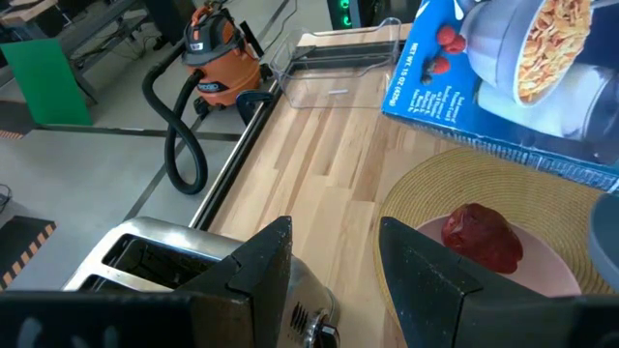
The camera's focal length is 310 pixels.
For 'the gripper does not have the red fruit @ (x=446, y=35) on its ___ side' to be inaccurate in the camera view, which word goes in the blank, left or right? right
Should a centred tool travel away from or towards the right side of the frame to grab the red fruit @ (x=446, y=35)? towards
